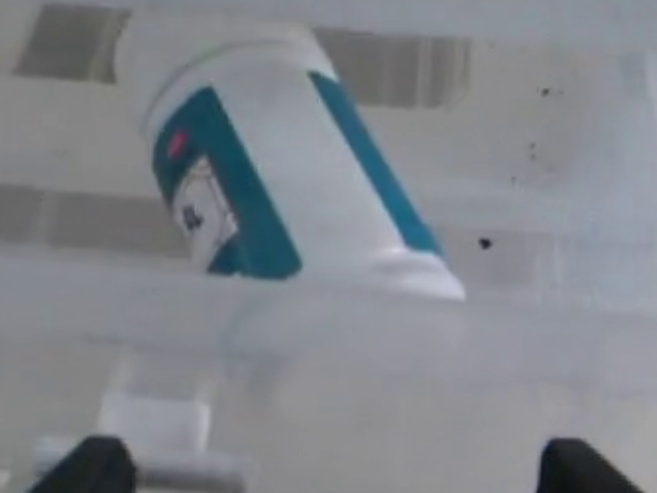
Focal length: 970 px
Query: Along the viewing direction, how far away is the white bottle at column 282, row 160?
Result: 18 cm
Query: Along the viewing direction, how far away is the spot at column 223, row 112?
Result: 18 cm
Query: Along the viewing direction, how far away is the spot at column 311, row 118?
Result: 19 cm
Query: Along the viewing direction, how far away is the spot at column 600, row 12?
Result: 12 cm
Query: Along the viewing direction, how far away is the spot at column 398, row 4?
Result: 13 cm
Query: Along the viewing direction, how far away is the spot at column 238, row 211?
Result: 19 cm
